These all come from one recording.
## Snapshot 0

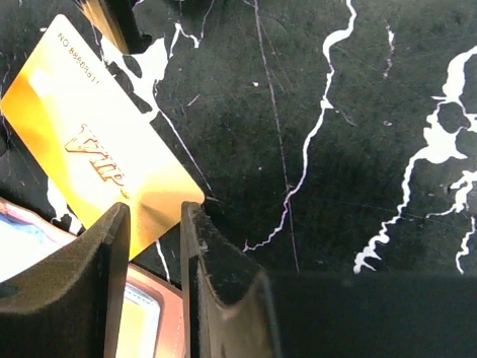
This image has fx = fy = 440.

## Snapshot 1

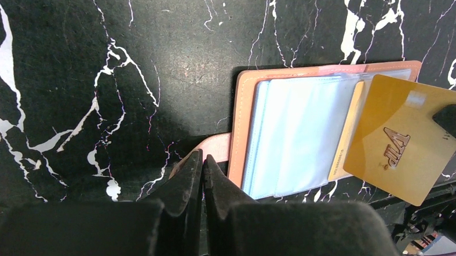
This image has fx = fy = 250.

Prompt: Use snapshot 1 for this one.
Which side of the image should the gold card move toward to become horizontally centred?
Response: Left

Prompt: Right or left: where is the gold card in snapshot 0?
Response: Left

